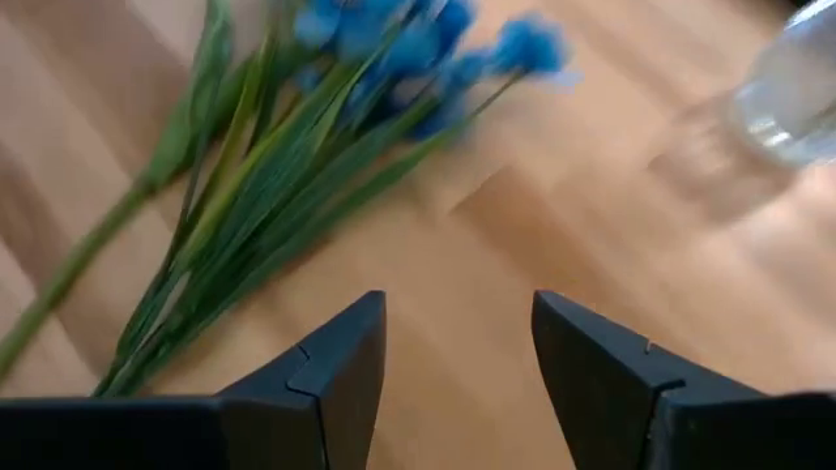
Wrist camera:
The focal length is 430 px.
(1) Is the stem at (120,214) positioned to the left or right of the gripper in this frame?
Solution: Left!
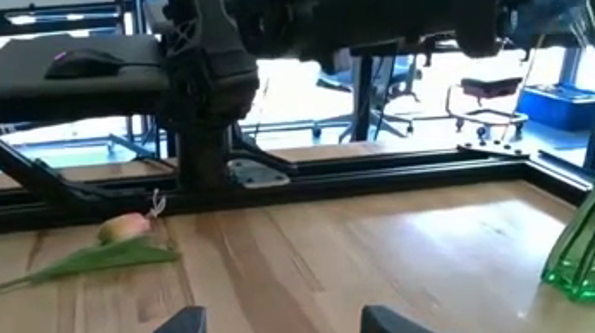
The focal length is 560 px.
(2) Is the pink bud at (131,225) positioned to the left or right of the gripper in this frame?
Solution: Left!
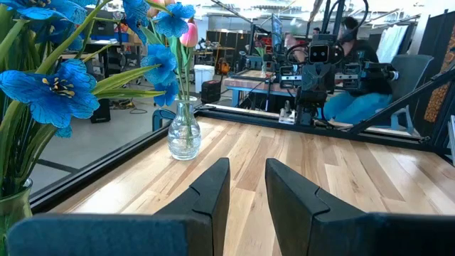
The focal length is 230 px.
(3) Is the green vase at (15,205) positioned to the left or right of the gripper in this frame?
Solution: Left!
